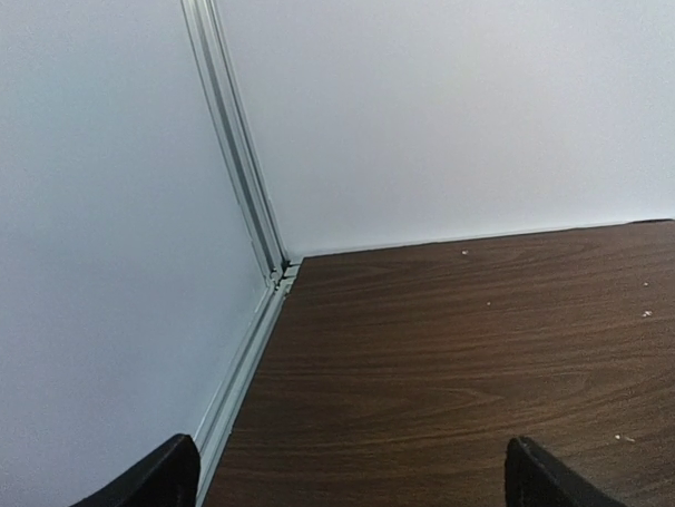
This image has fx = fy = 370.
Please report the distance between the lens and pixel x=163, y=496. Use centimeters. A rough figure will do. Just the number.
7

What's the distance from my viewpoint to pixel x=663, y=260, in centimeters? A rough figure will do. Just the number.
31

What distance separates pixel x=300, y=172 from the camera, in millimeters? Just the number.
471

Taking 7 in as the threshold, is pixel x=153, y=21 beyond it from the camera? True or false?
true

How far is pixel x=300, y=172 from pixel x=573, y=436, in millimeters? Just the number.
411

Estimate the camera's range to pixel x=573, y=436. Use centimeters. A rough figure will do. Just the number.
19

